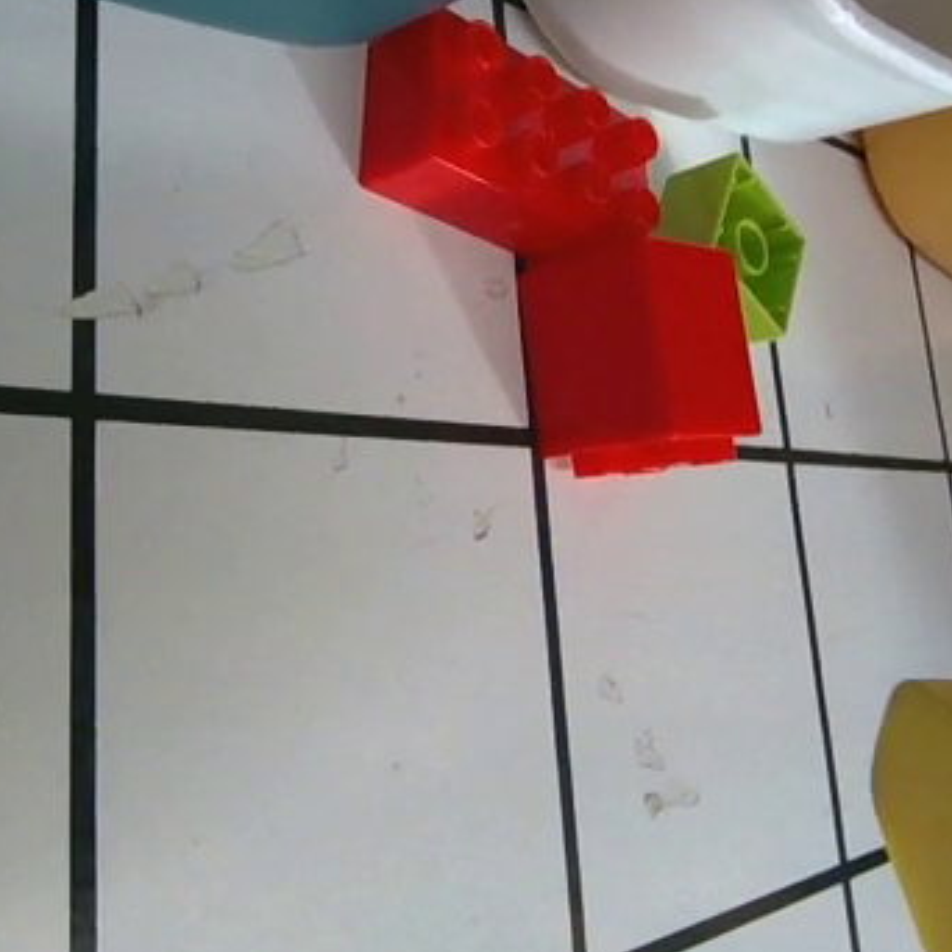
Does the red lego located at (485,143) measure more than 0.6 inches in width? Yes or no?

Yes.

From the camera's view, compared with the lime-green lego located at (719,201), is the red lego located at (485,143) right or left?

left

I'm trying to figure out the layout here. Is the red lego located at (485,143) on the left or the right of the white plastic tray located at (725,26) in the photo?

left

To get to the lime-green lego located at (719,201), what vertical direction in the photo does the white plastic tray located at (725,26) need to move in?

down

